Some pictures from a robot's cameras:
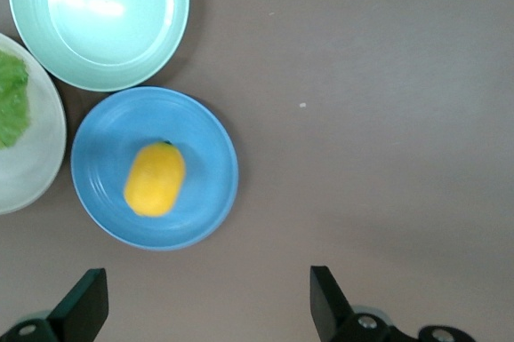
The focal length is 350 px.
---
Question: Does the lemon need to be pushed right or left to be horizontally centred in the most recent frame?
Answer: right

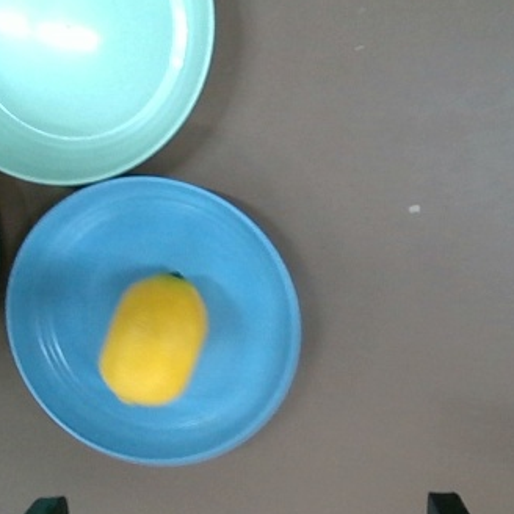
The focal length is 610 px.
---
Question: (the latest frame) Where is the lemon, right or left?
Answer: left

